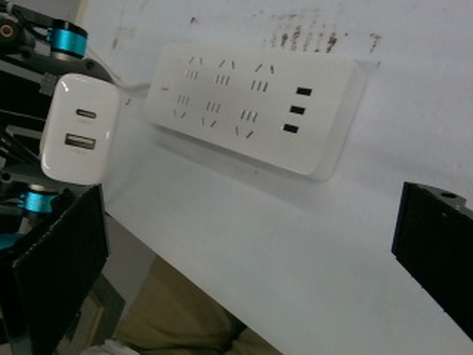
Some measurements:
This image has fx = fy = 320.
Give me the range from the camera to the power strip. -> ~10.1 in
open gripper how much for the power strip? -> ~3.3 in
